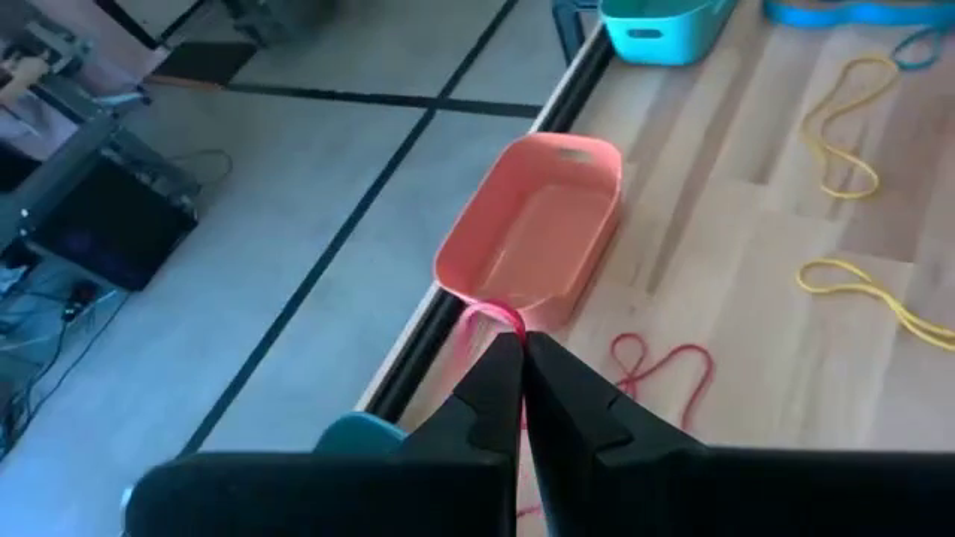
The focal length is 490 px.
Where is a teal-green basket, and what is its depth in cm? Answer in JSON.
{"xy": [664, 30], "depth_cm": 42.3}
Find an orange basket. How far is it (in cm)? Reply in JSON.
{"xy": [525, 243], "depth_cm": 41.4}
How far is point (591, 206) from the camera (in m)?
0.406
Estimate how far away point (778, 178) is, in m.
0.356
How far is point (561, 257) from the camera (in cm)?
39.3
